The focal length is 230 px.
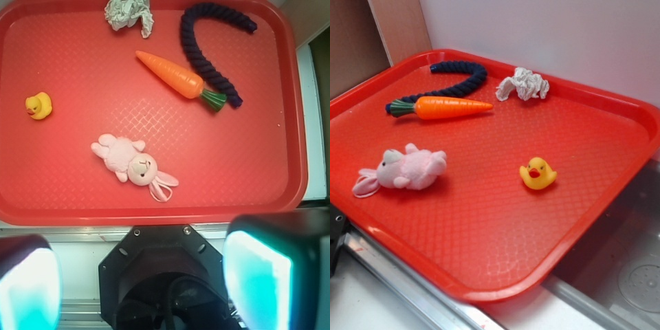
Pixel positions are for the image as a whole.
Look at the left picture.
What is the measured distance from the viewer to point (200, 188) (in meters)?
0.29

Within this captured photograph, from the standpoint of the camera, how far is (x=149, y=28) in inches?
11.21

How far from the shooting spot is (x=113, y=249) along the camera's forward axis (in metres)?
0.26

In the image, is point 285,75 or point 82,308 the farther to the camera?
point 285,75

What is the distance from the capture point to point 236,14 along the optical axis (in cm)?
30.0

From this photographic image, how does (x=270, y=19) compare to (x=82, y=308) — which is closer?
(x=82, y=308)

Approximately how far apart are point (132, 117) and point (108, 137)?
4.9 centimetres

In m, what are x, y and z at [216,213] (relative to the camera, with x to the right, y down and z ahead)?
(0.063, 0.059, 0.279)

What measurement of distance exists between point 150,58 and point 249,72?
13.4 cm

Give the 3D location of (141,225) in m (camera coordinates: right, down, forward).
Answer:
(-0.028, 0.071, 0.266)

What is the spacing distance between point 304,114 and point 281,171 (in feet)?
0.29

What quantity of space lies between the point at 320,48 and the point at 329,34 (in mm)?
21

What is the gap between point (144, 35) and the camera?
0.966 ft

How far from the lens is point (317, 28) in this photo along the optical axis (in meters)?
0.27

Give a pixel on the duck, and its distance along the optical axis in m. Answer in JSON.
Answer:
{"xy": [39, 105], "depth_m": 0.258}

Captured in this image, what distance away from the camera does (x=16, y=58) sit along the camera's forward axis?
0.28 m

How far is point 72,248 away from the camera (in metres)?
0.27
